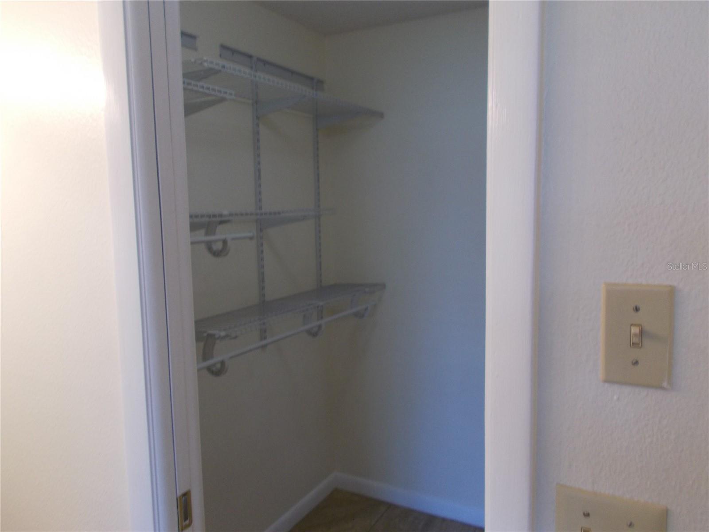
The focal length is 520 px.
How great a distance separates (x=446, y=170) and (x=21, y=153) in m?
1.83

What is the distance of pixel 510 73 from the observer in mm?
580

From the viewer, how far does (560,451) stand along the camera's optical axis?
23.9 inches

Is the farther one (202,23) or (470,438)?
(470,438)

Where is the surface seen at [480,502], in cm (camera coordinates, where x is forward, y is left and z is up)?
(257, -62, -115)

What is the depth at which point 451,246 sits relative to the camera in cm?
251

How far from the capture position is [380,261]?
2.69 meters

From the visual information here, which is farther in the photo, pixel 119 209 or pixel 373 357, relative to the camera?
pixel 373 357

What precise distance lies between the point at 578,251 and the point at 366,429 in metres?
2.42

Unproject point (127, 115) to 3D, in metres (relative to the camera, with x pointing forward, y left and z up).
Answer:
(0.87, 0.37, 0.25)

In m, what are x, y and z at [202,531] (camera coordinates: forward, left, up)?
(1.03, 0.30, -0.52)

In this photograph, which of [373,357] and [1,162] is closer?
[1,162]

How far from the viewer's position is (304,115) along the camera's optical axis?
8.48ft

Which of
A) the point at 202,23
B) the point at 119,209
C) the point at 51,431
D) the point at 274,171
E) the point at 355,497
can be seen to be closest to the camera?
the point at 119,209

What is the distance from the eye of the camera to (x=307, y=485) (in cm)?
270

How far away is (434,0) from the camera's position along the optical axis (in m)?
2.25

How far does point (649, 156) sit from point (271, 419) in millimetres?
2178

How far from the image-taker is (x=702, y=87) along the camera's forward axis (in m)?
0.51

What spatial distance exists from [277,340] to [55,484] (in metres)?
1.11

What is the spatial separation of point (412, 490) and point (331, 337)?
0.90 metres

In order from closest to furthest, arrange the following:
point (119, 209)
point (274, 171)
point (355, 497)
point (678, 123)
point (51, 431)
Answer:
point (678, 123) < point (119, 209) < point (51, 431) < point (274, 171) < point (355, 497)

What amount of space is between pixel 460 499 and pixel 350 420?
2.24 ft

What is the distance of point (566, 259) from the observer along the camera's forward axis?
22.9 inches
